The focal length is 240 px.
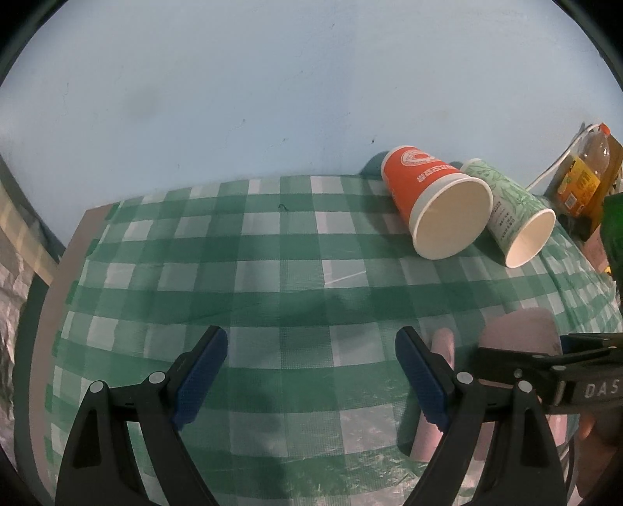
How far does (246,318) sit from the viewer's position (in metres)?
0.161

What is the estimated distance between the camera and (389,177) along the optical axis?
223 millimetres

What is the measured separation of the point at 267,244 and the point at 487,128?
0.327 metres

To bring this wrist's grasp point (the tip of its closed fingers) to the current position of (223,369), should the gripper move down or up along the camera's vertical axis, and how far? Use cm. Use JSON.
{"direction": "down", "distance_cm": 3.6}

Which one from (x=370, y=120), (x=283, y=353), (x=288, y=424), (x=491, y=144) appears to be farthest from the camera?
(x=491, y=144)

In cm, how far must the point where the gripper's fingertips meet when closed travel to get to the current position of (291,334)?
3.2

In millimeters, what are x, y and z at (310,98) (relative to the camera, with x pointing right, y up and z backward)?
(0, 160, -196)

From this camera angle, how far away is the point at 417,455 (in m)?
0.101

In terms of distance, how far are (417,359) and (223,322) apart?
0.420 ft

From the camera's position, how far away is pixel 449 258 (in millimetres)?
204

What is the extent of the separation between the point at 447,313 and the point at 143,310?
9.70 inches

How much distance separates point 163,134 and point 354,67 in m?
0.205

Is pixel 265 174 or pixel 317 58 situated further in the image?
pixel 265 174

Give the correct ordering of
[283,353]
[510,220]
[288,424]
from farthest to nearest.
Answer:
[510,220] > [283,353] > [288,424]

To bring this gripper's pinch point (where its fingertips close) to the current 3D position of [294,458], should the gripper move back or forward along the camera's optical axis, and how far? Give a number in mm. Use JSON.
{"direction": "back", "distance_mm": 24}

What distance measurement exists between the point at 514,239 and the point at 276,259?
0.739ft

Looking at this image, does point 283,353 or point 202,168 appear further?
point 202,168

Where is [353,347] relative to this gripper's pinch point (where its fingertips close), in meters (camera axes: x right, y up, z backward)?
(0.029, -0.023, -0.022)

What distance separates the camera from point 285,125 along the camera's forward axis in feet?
0.712

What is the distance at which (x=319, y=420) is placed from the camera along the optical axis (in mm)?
122

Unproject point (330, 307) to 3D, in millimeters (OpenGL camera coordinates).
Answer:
(15, -33, -170)

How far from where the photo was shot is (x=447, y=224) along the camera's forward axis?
0.212 meters

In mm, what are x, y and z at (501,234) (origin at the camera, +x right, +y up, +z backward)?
(196, 28, -186)

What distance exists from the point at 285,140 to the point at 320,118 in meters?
0.044

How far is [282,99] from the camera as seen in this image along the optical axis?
193 millimetres

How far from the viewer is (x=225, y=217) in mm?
220

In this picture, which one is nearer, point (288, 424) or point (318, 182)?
point (288, 424)
